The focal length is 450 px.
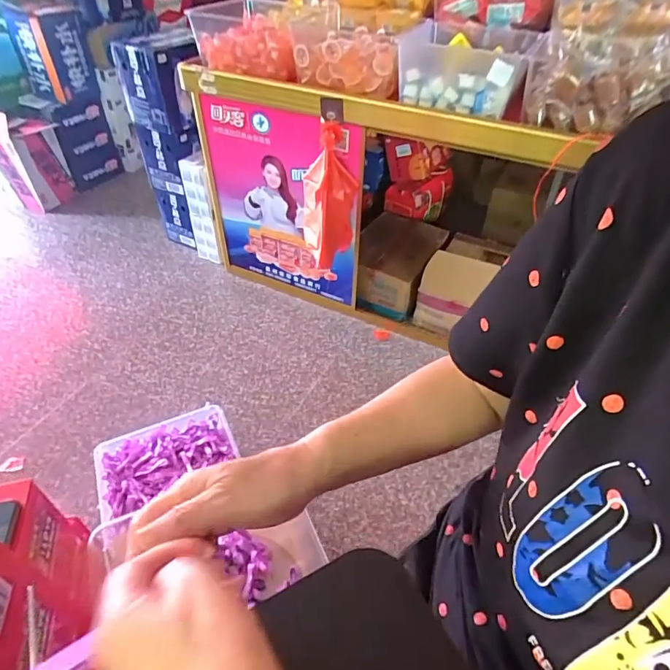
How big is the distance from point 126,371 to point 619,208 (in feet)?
4.961

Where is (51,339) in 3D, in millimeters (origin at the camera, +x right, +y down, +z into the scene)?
(-1037, 15, 1650)

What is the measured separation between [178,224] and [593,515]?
210.2 cm

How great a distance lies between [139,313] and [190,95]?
796 millimetres

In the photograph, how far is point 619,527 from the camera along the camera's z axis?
22.2 centimetres

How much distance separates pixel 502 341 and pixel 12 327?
195.7 cm

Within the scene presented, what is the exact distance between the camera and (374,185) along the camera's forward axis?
2.058 metres

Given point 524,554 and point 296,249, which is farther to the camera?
point 296,249

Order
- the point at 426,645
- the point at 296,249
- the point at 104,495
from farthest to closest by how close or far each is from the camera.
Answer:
the point at 296,249
the point at 104,495
the point at 426,645

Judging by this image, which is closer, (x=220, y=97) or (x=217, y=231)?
(x=220, y=97)

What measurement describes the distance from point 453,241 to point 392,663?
158.3 cm

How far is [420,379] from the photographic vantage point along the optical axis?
1.353 feet

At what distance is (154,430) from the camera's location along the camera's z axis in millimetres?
1122

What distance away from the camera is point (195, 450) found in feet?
3.556

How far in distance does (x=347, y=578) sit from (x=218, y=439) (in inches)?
34.41

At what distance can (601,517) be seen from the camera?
0.231 m

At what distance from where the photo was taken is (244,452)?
1.239 metres

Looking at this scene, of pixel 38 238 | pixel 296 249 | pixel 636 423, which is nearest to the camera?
pixel 636 423

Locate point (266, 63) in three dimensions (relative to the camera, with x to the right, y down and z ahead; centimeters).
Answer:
(-19.7, -78.5, 130.2)

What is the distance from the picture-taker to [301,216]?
1.473 meters

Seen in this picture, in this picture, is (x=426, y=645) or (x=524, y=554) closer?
(x=524, y=554)

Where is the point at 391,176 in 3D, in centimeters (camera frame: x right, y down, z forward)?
(26.1, -73.3, 208.4)

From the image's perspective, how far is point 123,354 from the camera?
154.0cm
